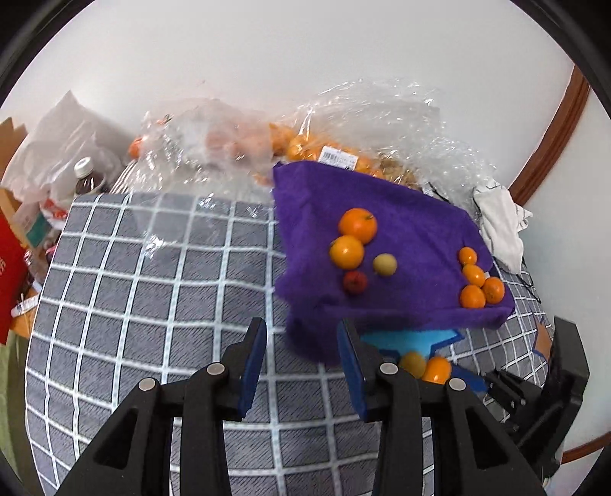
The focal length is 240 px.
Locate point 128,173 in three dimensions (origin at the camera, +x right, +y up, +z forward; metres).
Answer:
(-0.241, 0.126, 0.243)

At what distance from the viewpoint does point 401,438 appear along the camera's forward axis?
0.04 m

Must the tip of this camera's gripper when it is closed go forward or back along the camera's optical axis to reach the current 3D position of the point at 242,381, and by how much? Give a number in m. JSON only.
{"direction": "back", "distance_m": 0.057}

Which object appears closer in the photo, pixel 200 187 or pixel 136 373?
pixel 136 373

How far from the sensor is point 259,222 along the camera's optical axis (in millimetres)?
246

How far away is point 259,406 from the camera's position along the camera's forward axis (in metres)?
0.15

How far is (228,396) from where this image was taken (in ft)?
0.23

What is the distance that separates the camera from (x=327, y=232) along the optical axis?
250 millimetres

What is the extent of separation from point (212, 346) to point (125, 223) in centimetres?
16.1

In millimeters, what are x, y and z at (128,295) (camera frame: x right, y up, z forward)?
(-152, -27, 165)

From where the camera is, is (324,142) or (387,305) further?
(324,142)

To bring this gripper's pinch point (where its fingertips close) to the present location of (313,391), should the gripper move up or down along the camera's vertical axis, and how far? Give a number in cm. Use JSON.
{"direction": "down", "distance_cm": 6.5}

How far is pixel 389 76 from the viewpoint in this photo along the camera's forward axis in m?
0.30

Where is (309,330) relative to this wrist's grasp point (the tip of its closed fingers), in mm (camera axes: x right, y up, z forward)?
(6, -14, 40)

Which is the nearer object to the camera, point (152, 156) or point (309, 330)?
point (309, 330)

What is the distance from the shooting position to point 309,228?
0.22m

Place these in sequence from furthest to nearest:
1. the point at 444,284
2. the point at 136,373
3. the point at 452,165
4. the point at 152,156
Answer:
the point at 452,165
the point at 444,284
the point at 152,156
the point at 136,373

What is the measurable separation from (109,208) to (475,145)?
28.39 inches

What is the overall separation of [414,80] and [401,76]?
0.099 feet

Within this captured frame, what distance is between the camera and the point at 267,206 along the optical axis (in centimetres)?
25.9

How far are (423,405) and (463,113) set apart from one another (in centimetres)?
56.7

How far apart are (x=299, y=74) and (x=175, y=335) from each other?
0.41 m

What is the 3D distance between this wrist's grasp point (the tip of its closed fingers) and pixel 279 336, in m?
0.06

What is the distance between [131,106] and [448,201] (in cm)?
63.4

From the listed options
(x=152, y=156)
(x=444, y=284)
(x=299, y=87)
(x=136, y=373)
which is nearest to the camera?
(x=136, y=373)

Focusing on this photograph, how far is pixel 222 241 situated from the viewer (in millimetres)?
222

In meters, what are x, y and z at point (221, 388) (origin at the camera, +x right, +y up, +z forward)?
(-0.028, -0.044, 0.071)
